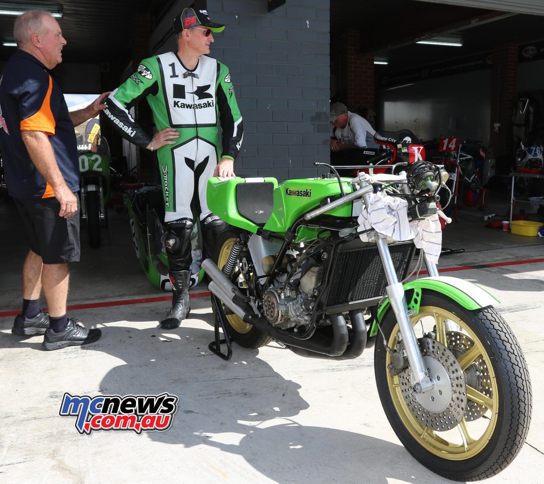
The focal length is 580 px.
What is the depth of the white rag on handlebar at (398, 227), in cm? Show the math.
Edge pixels: (359, 214), (441, 249)
Physical span: about 32.3 cm
Span in the image = sqrt((441 - 359)^2 + (249 - 214)^2) = 89 px
Depth = focal length * physical span / span in the image = 580 * 32.3 / 89 = 210.5 cm
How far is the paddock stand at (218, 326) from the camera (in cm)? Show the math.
Edge pixels: (219, 299), (219, 357)
Physical span: about 32.9 cm
Span in the image = 357 - 299 = 58 px
Depth = focal length * physical span / span in the image = 580 * 32.9 / 58 = 329.0 cm
